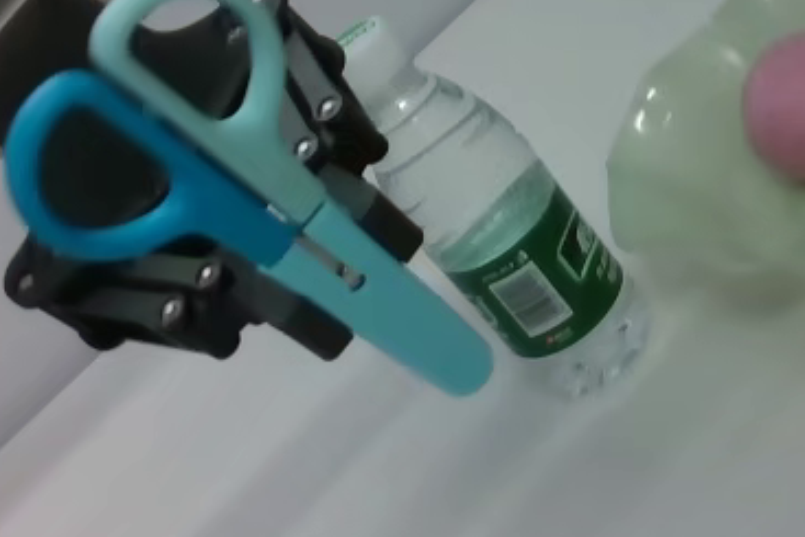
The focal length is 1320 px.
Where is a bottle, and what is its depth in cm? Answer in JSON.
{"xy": [507, 235], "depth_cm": 51.4}
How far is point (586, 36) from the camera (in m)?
0.834
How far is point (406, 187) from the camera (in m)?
0.509
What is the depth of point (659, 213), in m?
0.552
